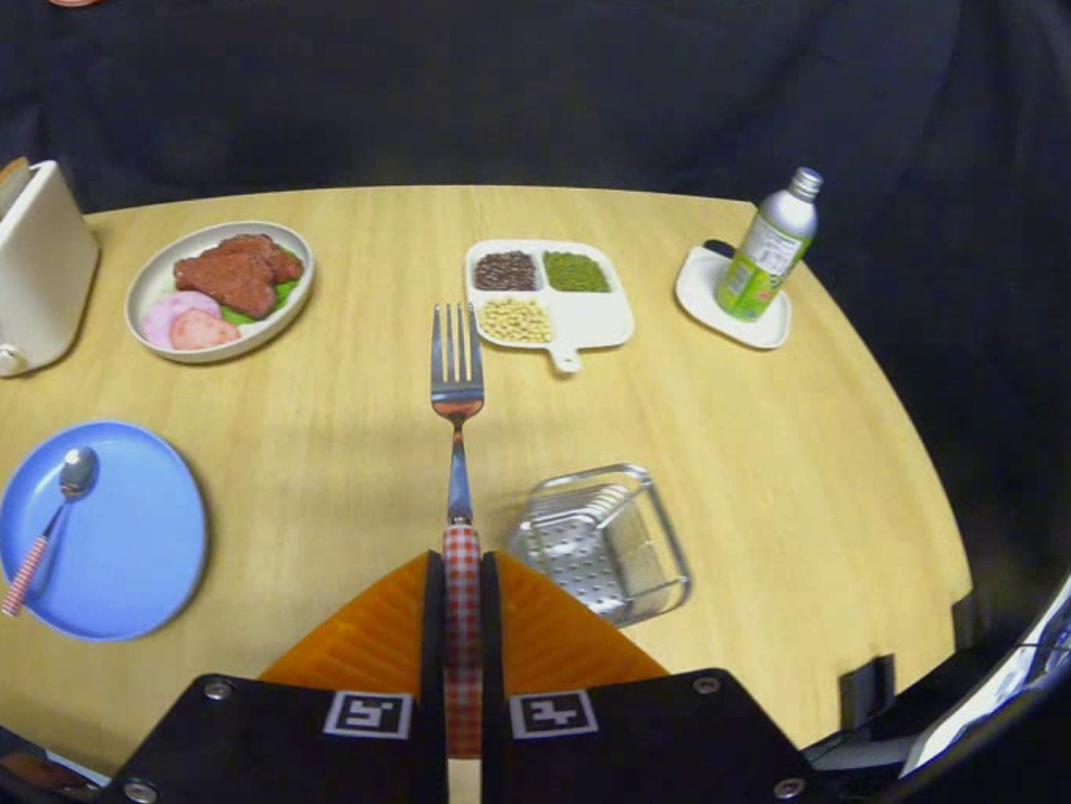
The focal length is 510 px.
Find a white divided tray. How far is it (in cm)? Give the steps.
Pixel: (598, 318)
Edges: (472, 306), (629, 306)
Size in the image = 629 - 472 = 157 px
Actual size: about 14.8 cm
Distance = focal length * actual size / size in the image = 510 * 14.8 / 157 = 48.1 cm
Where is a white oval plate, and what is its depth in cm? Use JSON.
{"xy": [154, 293], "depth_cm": 45.2}
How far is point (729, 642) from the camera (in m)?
0.250
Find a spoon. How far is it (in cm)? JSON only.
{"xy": [52, 525], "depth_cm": 27.5}
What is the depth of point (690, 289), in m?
0.488
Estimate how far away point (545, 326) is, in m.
0.434
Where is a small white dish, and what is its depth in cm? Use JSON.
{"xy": [707, 293], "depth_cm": 48.8}
